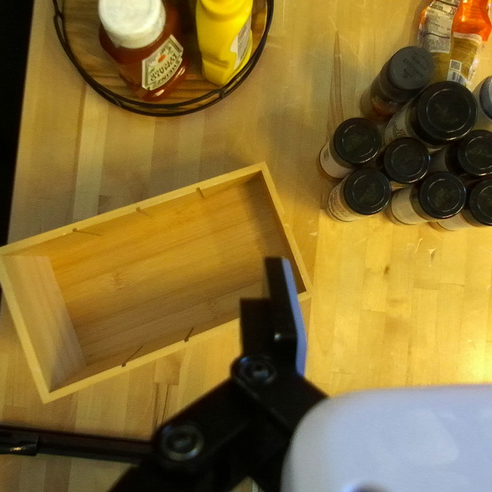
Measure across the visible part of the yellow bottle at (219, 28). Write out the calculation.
True span ≈ 5.0 cm
Opposite edges: (196, 28), (250, 28)
Span in the image = 250 − 196 = 54 px
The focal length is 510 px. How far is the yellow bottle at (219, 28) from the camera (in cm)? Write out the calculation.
Depth = focal length × true span / span in the image = 510 × 5.0 / 54 = 47.2 cm
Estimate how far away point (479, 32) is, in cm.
56.6
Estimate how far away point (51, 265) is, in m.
0.563
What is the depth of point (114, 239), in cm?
57.0
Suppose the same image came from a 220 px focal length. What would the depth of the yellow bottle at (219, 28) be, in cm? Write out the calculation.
Depth = focal length × true span / span in the image = 220 × 5.0 / 54 = 20.4 cm
